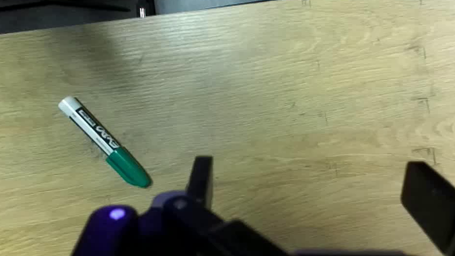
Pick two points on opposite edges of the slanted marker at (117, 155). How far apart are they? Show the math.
True size ≈ 13.0 cm
Opposite edges: (63, 99), (147, 187)
Size in the image = √((147 − 63)² + (187 − 99)²) = 122 px
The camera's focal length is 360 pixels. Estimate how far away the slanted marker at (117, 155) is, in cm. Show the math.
Depth = focal length × true size ÷ size in the image = 360 × 13.0 ÷ 122 = 38.4 cm
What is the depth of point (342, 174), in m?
0.425
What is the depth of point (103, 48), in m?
0.396
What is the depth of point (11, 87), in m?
0.393
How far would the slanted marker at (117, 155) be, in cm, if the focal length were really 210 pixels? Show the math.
Depth = focal length × true size ÷ size in the image = 210 × 13.0 ÷ 122 = 22.4 cm
